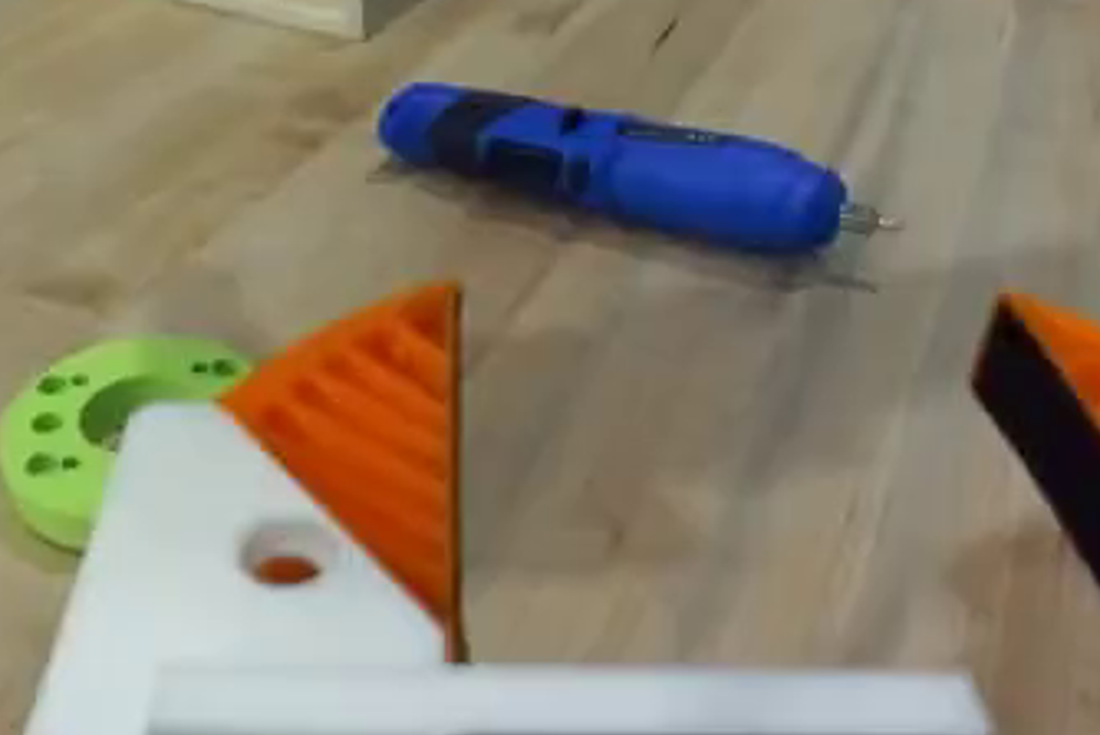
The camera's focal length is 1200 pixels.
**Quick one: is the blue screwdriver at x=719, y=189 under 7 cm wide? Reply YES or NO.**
YES

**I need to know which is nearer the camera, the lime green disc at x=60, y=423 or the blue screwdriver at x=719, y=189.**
lime green disc

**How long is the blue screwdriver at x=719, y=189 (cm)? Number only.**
23

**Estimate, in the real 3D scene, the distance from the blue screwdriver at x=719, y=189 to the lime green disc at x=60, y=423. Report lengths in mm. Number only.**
266

